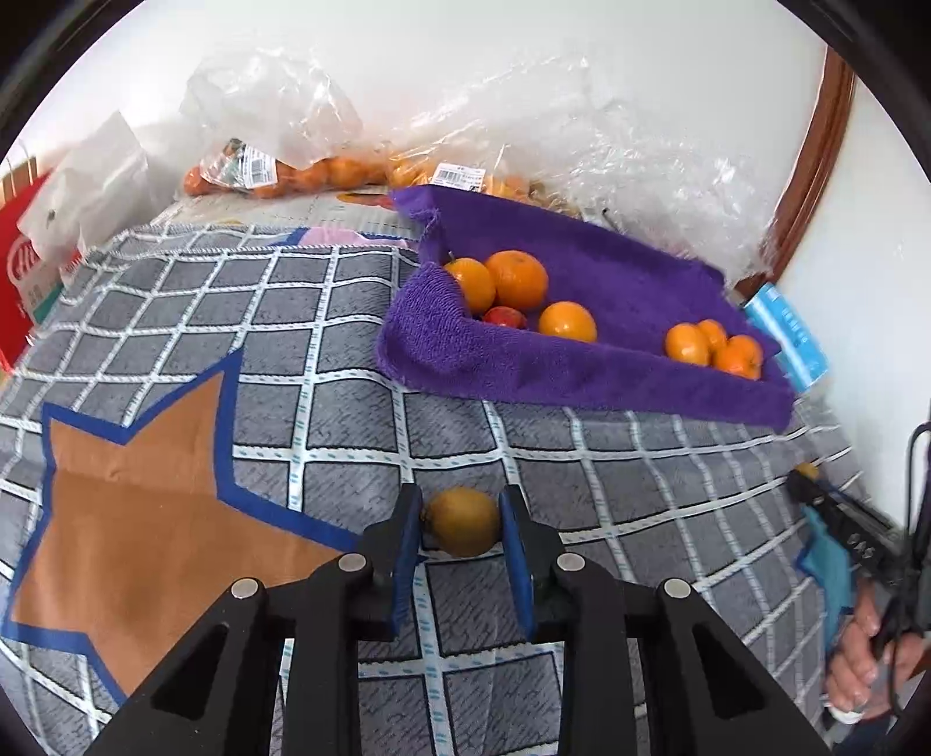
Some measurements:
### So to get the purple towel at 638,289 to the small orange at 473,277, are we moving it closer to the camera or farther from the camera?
closer

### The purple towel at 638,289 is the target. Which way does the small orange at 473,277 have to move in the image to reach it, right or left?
right

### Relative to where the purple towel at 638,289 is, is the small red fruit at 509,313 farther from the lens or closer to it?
closer

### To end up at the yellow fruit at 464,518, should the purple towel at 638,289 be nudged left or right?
left

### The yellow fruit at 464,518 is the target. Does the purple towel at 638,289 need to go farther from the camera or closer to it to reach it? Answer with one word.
closer

